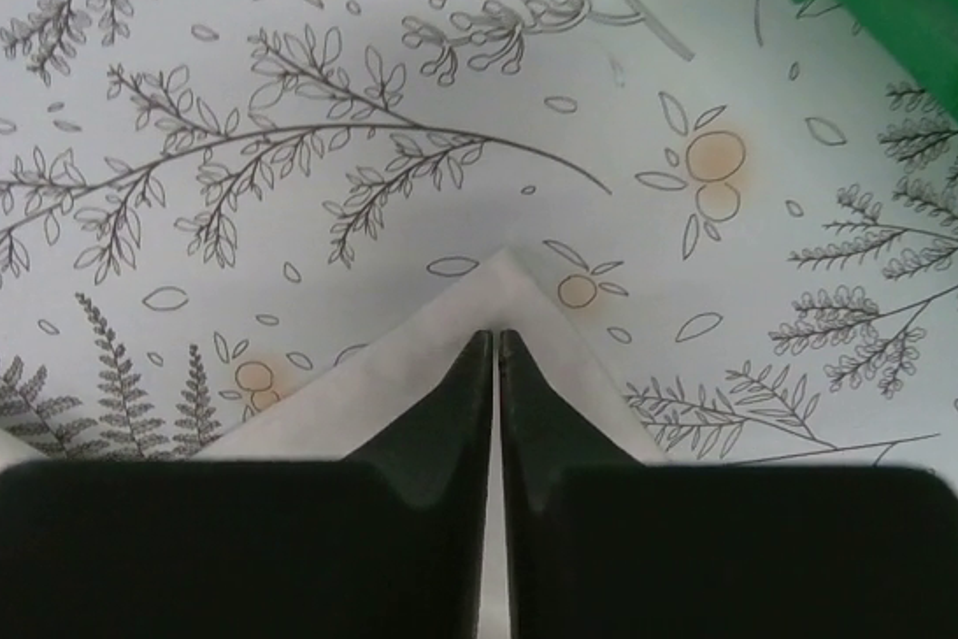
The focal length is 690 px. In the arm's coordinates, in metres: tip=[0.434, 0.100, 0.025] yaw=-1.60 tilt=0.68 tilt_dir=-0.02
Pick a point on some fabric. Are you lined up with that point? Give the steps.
Fabric: at (267, 76)
Going straight down, the gripper lands at: (495, 333)
Offset right in the picture ~ -0.049 m
Offset up in the picture ~ 0.058 m
Picture right, in the arm's axes = (cos(yaw), sin(yaw)) = (cos(-1.60), sin(-1.60)) = (-0.029, -1.000)
Picture up, in the arm's axes = (-sin(yaw), cos(yaw)) = (1.000, -0.029)
Move = offset right * picture right + offset up * picture up = -0.049 * (-0.029, -1.000) + 0.058 * (1.000, -0.029) = (0.059, 0.047) m
Goal = tip + move = (0.434, 0.100) + (0.059, 0.047) = (0.493, 0.147) m
Distance to move = sqrt(0.059**2 + 0.047**2) = 0.075 m
Lined up (within 0.02 m)? 0.075 >= 0.02, so no
